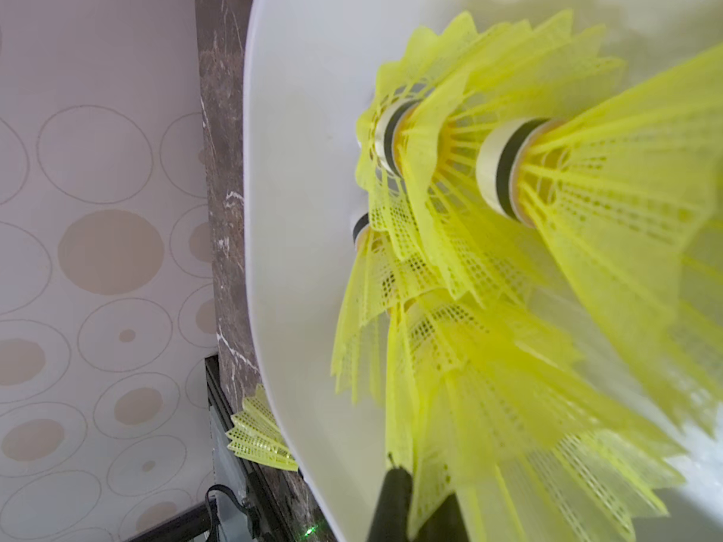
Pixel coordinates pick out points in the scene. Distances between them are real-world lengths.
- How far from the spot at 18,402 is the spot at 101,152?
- 308 mm
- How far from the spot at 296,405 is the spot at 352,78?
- 128 mm
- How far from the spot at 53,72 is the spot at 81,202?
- 130 mm
